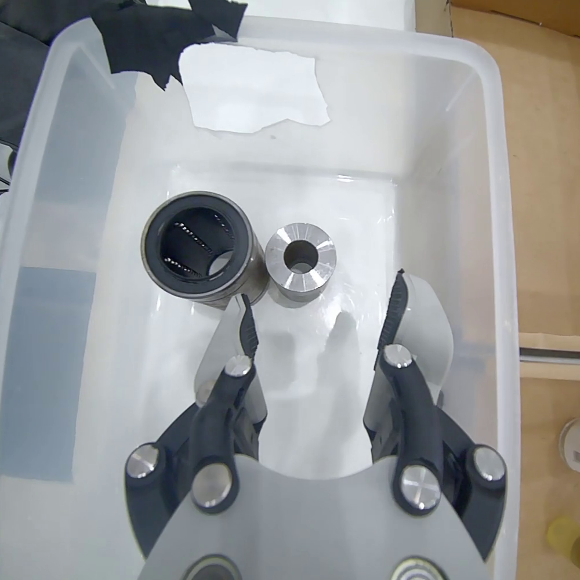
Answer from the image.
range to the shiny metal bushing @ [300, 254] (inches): 6.4
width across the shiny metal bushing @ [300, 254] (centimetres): 3.9
